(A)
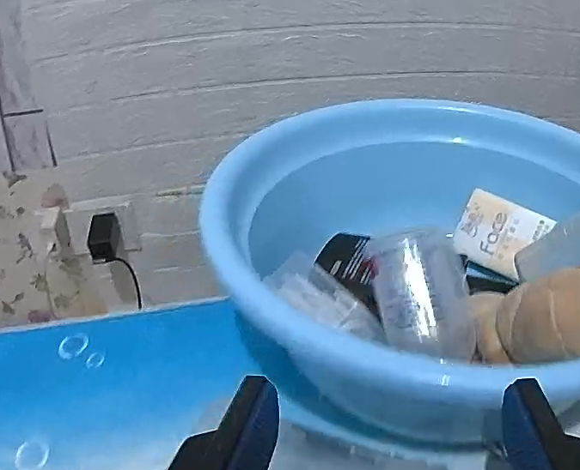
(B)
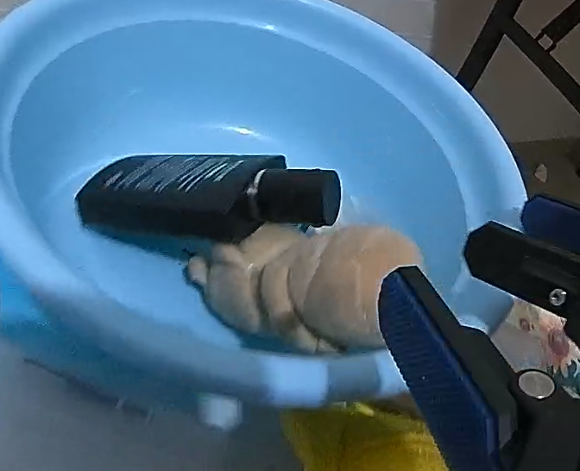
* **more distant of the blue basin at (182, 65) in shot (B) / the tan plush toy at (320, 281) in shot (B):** the blue basin
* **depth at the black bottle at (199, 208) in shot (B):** 22.4 cm
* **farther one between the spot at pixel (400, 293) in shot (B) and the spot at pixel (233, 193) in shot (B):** the spot at pixel (233, 193) in shot (B)
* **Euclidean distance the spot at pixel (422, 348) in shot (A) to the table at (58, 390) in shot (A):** 21.0 cm
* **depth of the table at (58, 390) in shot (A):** 28.0 cm
